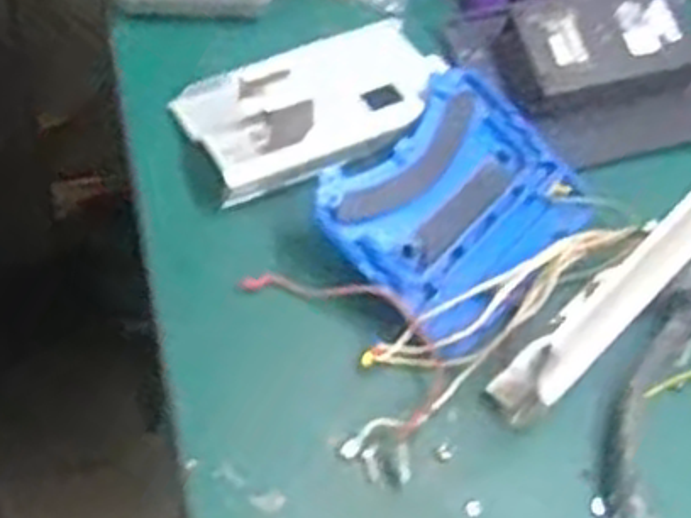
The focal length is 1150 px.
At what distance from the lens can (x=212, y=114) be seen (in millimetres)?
799

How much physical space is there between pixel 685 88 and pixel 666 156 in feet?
0.187

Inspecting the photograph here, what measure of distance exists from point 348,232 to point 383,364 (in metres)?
0.089

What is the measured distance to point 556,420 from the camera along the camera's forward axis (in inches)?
30.02

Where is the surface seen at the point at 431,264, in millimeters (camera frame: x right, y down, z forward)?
(56, 4, 777)

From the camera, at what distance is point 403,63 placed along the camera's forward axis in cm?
84.9

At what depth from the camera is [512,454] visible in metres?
0.748

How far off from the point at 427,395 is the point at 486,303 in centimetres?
7.1

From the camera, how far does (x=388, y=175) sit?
785 mm

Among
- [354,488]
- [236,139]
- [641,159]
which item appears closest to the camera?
[354,488]

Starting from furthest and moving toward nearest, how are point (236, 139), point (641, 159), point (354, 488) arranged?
1. point (641, 159)
2. point (236, 139)
3. point (354, 488)

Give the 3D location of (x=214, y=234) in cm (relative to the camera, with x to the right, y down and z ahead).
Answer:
(-9.2, -1.7, 80.1)

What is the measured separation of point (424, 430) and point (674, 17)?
368mm

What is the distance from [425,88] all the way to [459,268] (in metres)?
0.139

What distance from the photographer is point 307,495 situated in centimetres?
71.0

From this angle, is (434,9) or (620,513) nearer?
(620,513)

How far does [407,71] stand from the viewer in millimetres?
847

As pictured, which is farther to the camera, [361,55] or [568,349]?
[361,55]

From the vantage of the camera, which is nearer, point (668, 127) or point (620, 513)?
point (620, 513)

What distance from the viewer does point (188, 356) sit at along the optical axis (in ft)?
2.462

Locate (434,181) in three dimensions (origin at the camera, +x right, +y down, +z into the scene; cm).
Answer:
(6.0, -5.3, 79.4)

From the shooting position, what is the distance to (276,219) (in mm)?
811

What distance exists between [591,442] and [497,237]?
149 millimetres
